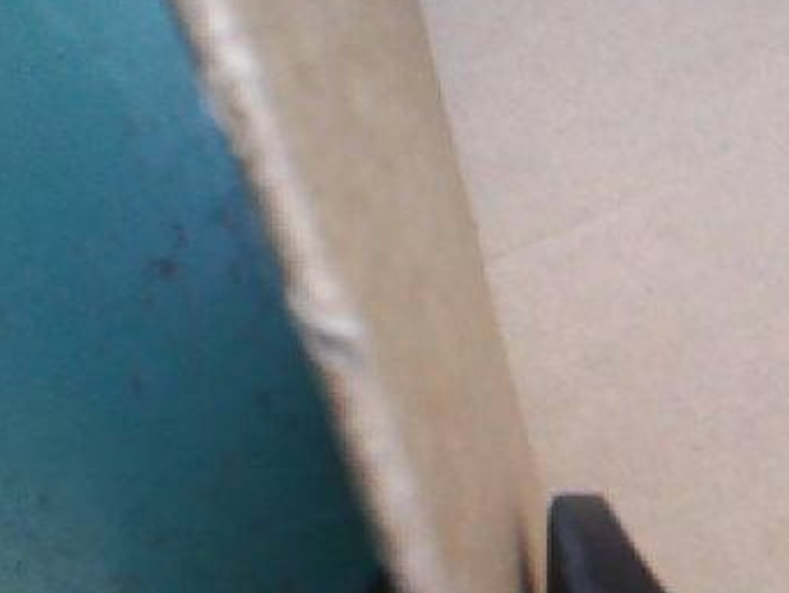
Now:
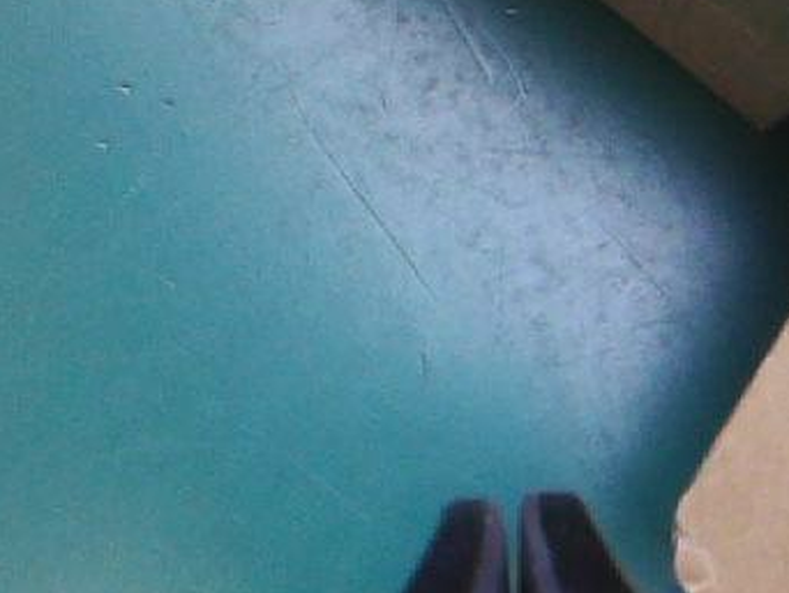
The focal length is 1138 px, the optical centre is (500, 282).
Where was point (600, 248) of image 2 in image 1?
out of view
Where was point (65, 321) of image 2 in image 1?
out of view
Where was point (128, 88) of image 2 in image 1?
out of view
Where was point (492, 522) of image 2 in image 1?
on the gripper
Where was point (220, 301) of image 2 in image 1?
out of view
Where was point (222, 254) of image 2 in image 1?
out of view
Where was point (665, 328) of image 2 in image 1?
out of view
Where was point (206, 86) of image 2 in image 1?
out of view
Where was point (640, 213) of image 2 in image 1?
out of view
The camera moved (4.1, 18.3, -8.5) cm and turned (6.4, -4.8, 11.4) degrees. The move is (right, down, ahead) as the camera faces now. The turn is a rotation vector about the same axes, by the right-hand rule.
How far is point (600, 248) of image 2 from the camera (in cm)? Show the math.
Match in image 1: out of view, so can't triangulate
Depth by eye: about 25.5 cm
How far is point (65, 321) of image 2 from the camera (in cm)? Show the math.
Match in image 1: out of view, so can't triangulate
Depth by eye: about 25.6 cm
